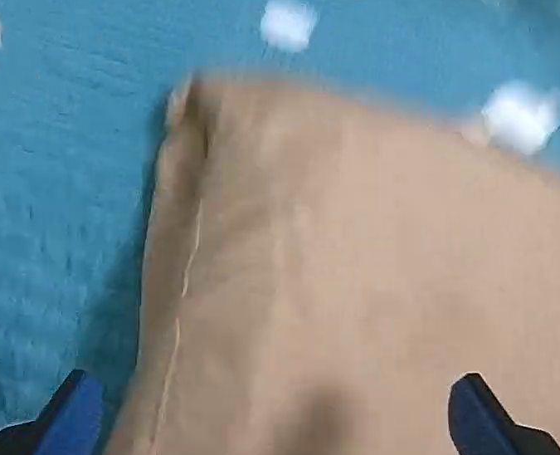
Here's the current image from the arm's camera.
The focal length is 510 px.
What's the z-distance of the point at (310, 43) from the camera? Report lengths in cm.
37.8 cm
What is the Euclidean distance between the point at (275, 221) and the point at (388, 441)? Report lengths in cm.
9.3 cm
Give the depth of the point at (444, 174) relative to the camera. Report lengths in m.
0.239 m
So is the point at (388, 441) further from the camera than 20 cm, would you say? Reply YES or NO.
NO
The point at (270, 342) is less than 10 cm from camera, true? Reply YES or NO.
NO
